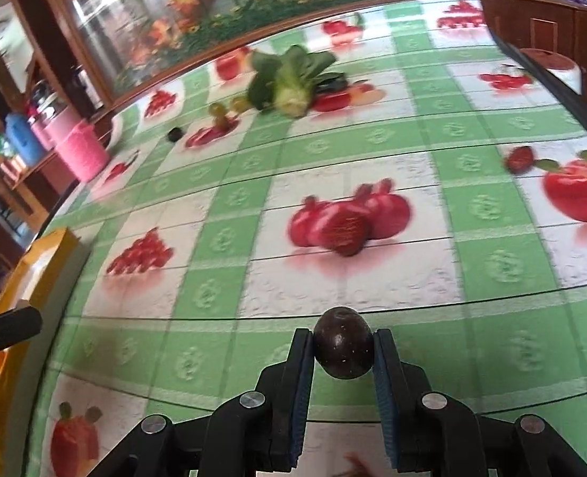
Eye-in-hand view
### From the camera, how far is the spot at pixel (313,2)? No need to be exact.
992 mm

### Which is closest to the camera between the spot at pixel (558,185) and the spot at pixel (110,85)?
The spot at pixel (558,185)

### Using depth, how far is the spot at pixel (540,69) from the spot at pixel (247,20)? No need to be exact.
1156 mm

### If you stretched a string from the spot at pixel (485,63) straight to the spot at pixel (558,185), how long would it be? No need to be exact.
251 mm

### The spot at pixel (311,182) is how far from the camera? No need to be exact.
265 mm

### From where the camera stands, is the spot at pixel (485,63) or the spot at pixel (247,20) closer?
The spot at pixel (485,63)

### Depth to the spot at pixel (540,69), please. No need to be exact.
272 mm

